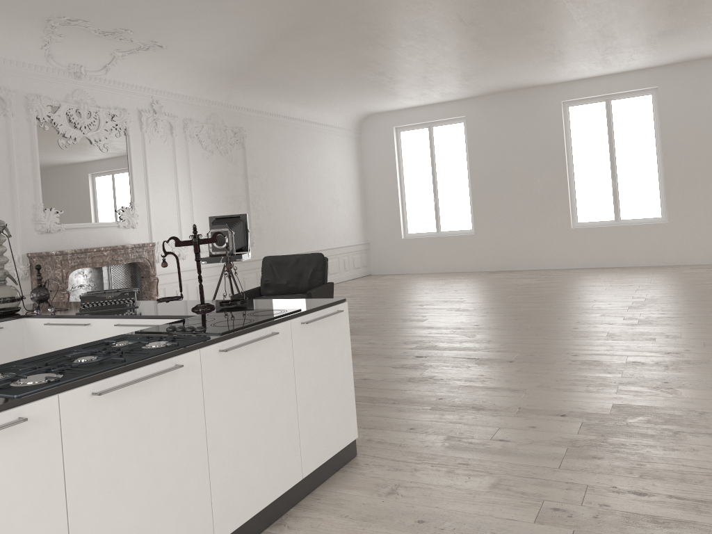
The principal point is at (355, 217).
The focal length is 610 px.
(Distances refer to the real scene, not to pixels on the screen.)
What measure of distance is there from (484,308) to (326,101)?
6098 millimetres

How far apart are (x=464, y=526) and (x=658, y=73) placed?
1141 centimetres

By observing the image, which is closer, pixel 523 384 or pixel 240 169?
pixel 523 384

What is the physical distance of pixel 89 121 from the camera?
7945mm

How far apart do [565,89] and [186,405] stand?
1189 cm

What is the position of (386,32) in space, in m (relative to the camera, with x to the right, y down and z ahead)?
(0.41, -2.50, 8.27)

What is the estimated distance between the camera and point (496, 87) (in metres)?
12.5

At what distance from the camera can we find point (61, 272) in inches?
273

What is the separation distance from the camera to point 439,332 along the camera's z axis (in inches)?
270

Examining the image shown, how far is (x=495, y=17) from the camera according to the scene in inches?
314

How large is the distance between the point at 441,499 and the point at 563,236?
34.9 feet

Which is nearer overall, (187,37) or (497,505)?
(497,505)

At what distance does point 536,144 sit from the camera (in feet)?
42.3

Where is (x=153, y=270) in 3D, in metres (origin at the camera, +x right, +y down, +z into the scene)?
(-2.68, 0.69, 8.12)

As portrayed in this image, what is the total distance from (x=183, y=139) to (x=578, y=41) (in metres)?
6.27

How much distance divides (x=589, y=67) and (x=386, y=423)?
942 cm

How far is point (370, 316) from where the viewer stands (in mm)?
8445

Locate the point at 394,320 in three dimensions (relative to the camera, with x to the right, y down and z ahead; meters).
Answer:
(0.50, 1.32, 7.95)

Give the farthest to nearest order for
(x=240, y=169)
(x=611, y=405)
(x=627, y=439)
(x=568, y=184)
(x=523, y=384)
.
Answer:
(x=568, y=184) > (x=240, y=169) > (x=523, y=384) > (x=611, y=405) > (x=627, y=439)

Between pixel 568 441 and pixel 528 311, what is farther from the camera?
pixel 528 311

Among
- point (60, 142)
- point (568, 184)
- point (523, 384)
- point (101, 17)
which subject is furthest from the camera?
point (568, 184)

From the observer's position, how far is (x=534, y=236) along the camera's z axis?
511 inches

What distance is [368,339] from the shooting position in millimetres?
6789
